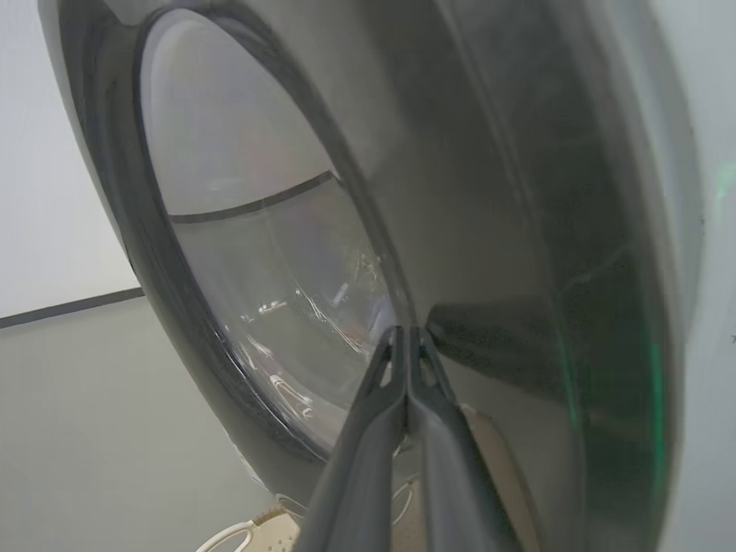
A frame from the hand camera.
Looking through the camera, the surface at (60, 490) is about 68.0 centimeters away.
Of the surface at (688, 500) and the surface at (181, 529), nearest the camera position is the surface at (688, 500).
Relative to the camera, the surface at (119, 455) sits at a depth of 73.5 centimeters.
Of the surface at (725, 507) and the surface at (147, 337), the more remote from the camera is the surface at (147, 337).
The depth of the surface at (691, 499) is 14.7 centimeters.
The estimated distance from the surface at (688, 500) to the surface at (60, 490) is 91.8 centimeters.
